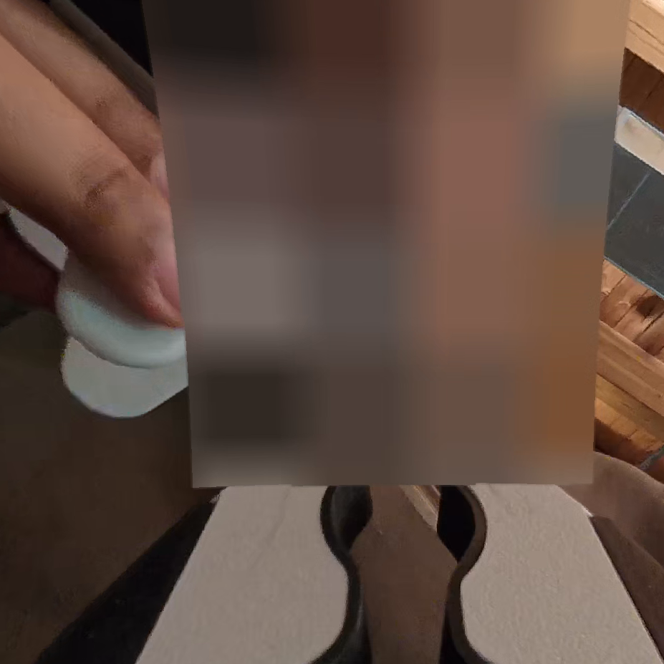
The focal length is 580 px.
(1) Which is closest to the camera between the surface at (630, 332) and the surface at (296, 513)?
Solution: the surface at (296, 513)
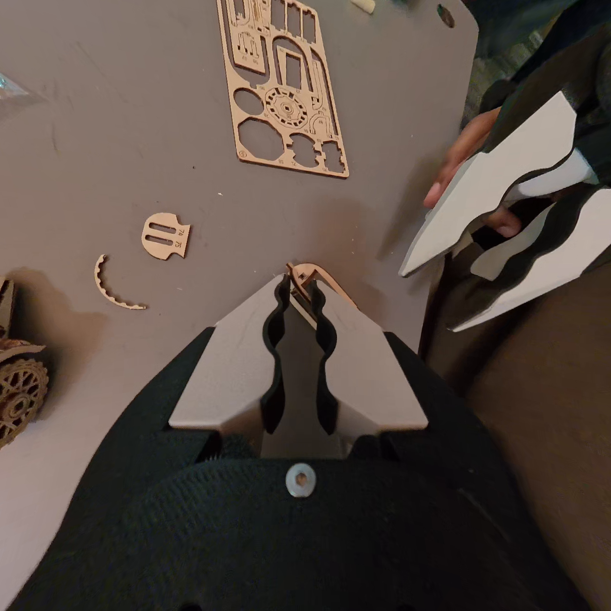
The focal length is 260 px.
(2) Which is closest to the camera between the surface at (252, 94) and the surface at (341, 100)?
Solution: the surface at (252, 94)
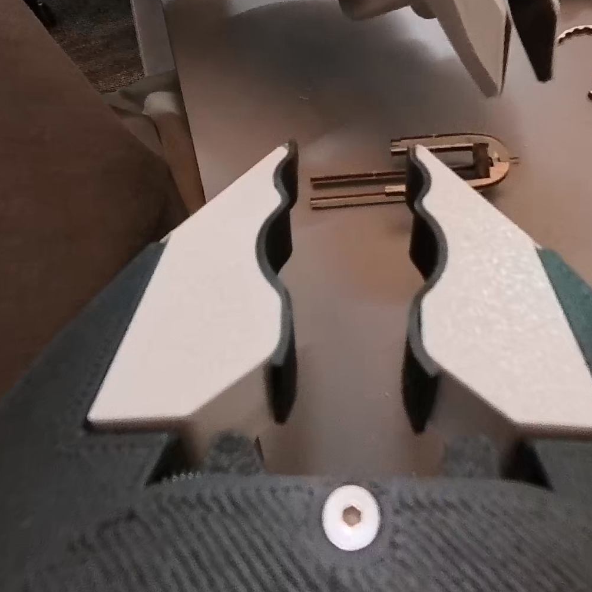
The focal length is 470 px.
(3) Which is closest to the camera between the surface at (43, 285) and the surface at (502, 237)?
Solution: the surface at (502, 237)
